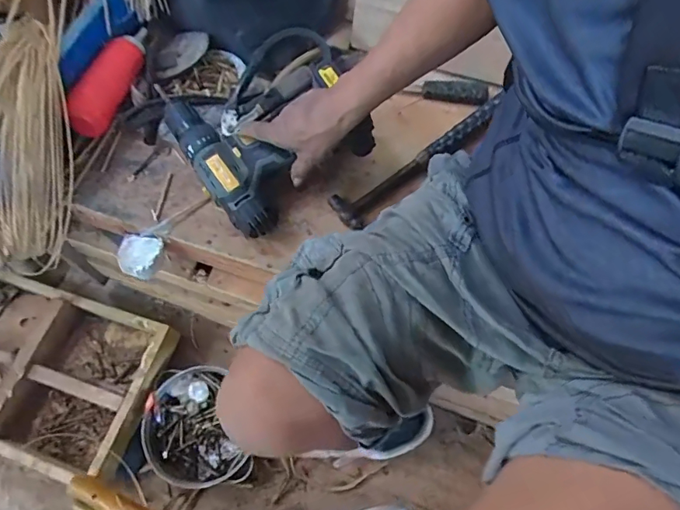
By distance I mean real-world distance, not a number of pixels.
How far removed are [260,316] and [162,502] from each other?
50.8cm

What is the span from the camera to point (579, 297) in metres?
0.296

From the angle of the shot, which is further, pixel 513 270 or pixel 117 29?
pixel 117 29

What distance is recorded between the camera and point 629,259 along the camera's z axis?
0.279m

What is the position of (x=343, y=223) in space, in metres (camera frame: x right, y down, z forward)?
(0.005, -0.039, 0.581)

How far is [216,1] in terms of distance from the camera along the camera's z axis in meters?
0.613

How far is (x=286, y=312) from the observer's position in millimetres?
382

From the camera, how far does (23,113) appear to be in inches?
21.05

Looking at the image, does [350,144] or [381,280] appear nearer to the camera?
[381,280]

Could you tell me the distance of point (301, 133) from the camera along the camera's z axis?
1.659ft

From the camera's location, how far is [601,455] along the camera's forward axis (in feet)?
0.945

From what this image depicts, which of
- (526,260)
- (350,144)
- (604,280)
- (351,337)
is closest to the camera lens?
(604,280)

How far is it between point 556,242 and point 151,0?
2.031ft

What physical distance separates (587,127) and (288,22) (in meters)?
0.534

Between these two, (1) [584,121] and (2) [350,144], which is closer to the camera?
(1) [584,121]

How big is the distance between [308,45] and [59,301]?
575 millimetres

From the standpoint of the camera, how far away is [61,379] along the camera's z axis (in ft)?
2.408

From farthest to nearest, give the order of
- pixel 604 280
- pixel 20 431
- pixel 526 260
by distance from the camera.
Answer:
pixel 20 431, pixel 526 260, pixel 604 280

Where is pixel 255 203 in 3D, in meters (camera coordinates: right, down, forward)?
(-0.096, -0.058, 0.535)

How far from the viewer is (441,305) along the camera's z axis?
38.1 cm

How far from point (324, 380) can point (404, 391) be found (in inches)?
3.08

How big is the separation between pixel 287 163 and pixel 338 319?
0.260 m

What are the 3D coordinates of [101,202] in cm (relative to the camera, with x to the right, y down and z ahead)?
(-29.6, -6.5, 58.9)
